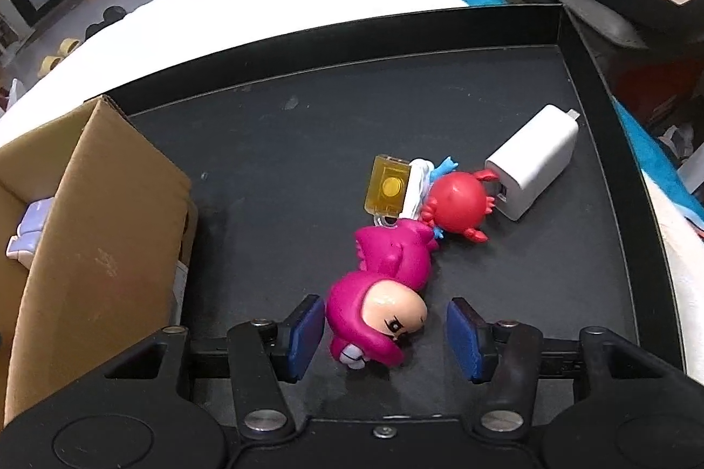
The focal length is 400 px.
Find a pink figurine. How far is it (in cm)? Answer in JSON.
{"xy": [368, 308], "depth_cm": 12.7}
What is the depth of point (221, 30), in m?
0.334
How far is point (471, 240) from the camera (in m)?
0.188
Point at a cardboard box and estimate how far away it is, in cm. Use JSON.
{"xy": [96, 291], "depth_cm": 12.6}
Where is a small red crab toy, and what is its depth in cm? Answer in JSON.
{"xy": [458, 201], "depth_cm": 16.6}
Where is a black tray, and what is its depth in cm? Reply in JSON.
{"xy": [275, 128], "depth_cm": 25.0}
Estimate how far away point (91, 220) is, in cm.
13.1
